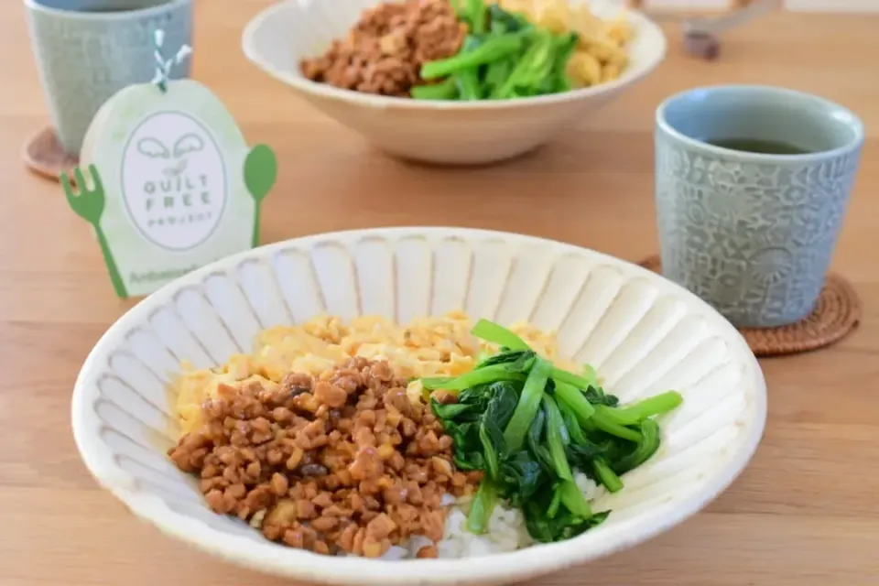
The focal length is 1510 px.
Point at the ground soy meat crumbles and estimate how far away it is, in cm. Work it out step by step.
Position in the image: (328, 460)
Opposite edges: (171, 449), (476, 482)
Span in pixels = √((476 - 171)² + (482 - 449)²) = 307 px
Real span ≈ 9.7 cm
Distance from the camera = focal length × real span / span in pixels = 1510 × 9.7 / 307 = 47.7 cm
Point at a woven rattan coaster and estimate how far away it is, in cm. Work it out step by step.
Position in the image: (807, 330)
Opposite edges: (642, 265), (856, 322)
Span in pixels = √((856 - 642)² + (322 - 265)²) = 221 px
Real span ≈ 8.5 cm
Distance from the camera = focal length × real span / span in pixels = 1510 × 8.5 / 221 = 58.1 cm
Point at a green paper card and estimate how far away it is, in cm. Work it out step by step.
Position in the image: (168, 184)
Opposite edges: (143, 294), (192, 81)
Span in pixels = √((192 - 143)² + (294 - 81)²) = 219 px
Real span ≈ 8.7 cm
Distance from the camera = focal length × real span / span in pixels = 1510 × 8.7 / 219 = 60.0 cm
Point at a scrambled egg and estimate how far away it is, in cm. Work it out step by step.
Position in the image: (343, 344)
Opposite edges: (173, 383), (549, 333)
Span in pixels = √((549 - 173)² + (383 - 333)²) = 379 px
Real span ≈ 13.3 cm
Distance from the camera = focal length × real span / span in pixels = 1510 × 13.3 / 379 = 53.0 cm
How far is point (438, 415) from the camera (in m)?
0.49
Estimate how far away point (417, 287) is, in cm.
56.8
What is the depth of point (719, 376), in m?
0.50
